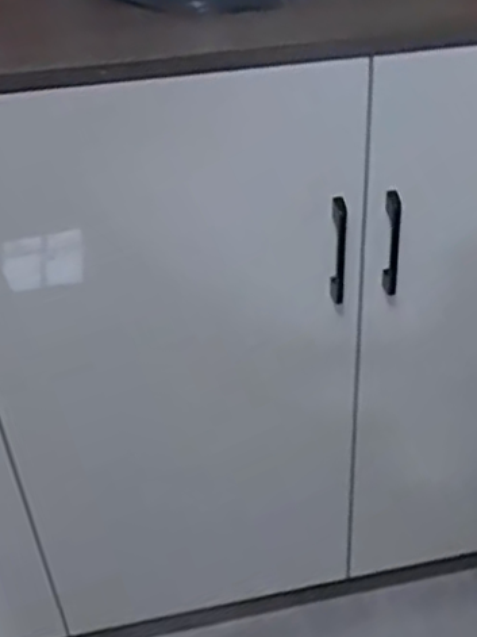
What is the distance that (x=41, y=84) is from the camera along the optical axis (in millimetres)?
670

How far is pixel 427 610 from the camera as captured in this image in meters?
1.27

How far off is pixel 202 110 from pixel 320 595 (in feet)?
2.67

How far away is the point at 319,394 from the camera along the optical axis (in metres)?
1.01

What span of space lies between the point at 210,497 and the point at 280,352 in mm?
274

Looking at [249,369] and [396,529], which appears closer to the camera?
[249,369]

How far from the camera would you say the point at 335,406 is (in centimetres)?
102.5

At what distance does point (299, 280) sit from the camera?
0.88 m

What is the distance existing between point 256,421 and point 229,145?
39.8 cm

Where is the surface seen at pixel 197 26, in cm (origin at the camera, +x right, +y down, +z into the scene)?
(-3.5, -24.8, 72.3)

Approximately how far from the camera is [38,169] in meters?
0.79

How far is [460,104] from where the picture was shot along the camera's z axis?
0.74 m

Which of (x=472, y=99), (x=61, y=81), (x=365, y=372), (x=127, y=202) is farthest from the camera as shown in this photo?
(x=365, y=372)

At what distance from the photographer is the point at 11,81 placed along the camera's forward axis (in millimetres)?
663

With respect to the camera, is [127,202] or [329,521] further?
[329,521]

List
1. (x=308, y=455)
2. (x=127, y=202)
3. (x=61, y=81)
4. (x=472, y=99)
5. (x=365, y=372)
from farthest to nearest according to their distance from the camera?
(x=308, y=455) → (x=365, y=372) → (x=127, y=202) → (x=472, y=99) → (x=61, y=81)

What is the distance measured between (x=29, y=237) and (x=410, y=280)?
0.39 metres

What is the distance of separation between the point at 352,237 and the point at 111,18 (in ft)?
0.97

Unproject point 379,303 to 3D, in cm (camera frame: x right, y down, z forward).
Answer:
(14.5, -1.5, 88.8)

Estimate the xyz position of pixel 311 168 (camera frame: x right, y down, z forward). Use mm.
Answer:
(66, -136, 776)

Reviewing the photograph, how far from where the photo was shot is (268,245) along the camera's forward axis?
2.853ft

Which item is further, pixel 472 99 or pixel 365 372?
pixel 365 372

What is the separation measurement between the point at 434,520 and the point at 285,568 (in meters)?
0.21
